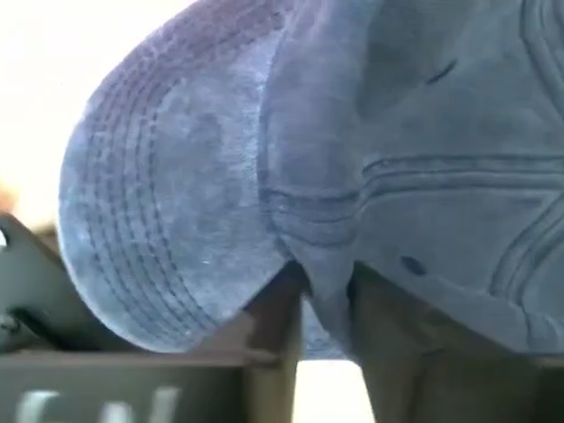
How much deeper does the spot at pixel (12,338) sit in the image than the spot at pixel (462,131) (metres)? A rough figure will do. Answer: Roughly 0.04 m.
I want to know how far the spot at pixel (524,127) is from the camera. Give it in metres. A rough figure will do. Answer: Roughly 0.13 m.
Compute the norm of the vector from the dark blue cap at pixel (383,176) to the spot at pixel (479,186). Give it in metres. A rough figure will do. Answer: Roughly 0.04 m.
In three-dimensional space, how far apart are the spot at pixel (504,281) and the spot at pixel (462,76) (metres)? A rough figure will do. Answer: Roughly 0.07 m.
Need depth of the dark blue cap at pixel (383,176) from the camera. Give it in metres. A rough figure will do. Answer: Roughly 0.12 m.
Say the depth of the spot at pixel (462,76). Give it in metres. A rough figure will do. Answer: Roughly 0.12 m.
In this picture, how far from the camera is the spot at pixel (504,281) (metres)? A rough figure will do. Answer: Roughly 0.13 m.
The spot at pixel (443,244) is how far from the camera (metres)? A rough figure will do. Answer: Roughly 0.12 m.
